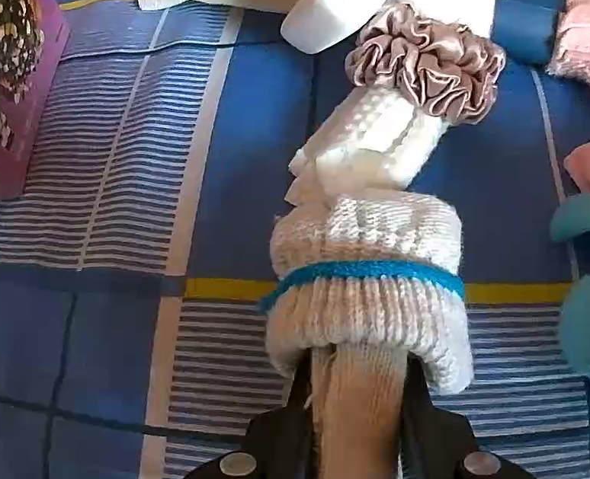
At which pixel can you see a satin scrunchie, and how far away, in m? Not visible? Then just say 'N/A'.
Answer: (428, 63), 0.137 m
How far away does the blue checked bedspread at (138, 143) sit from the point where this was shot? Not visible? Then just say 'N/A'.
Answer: approximately 0.177 m
